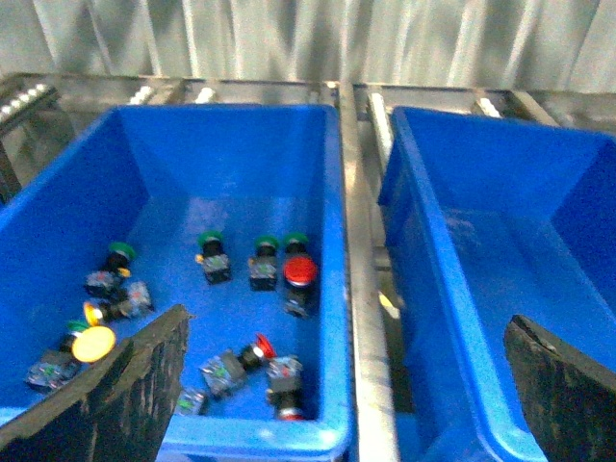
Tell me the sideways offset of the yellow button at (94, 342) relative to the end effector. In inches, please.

Left by 9.4 in

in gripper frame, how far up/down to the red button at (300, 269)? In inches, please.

Down by 8.6 in

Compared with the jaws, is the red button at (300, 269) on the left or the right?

Left

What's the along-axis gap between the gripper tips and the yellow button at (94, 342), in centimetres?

22.3 cm

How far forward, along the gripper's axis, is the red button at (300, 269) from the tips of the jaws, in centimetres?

33.6 cm

